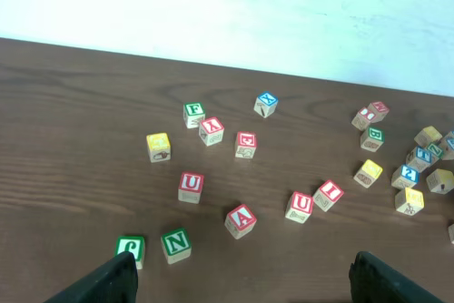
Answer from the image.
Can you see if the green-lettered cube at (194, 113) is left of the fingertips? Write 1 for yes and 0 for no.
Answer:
1
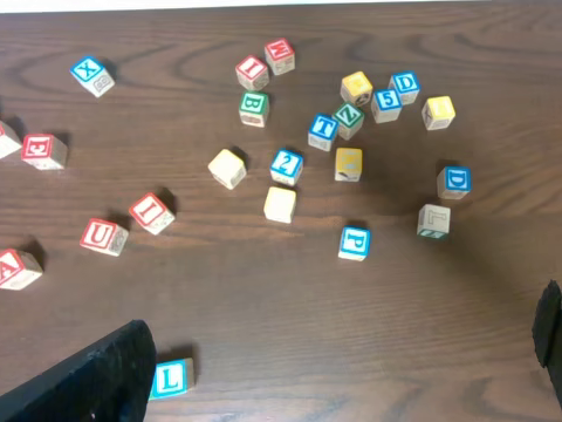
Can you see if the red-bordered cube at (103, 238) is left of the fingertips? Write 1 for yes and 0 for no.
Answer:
1
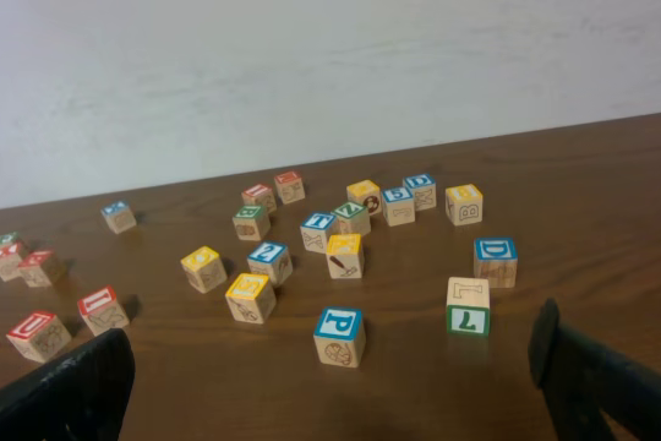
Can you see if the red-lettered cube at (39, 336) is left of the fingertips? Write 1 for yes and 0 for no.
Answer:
1
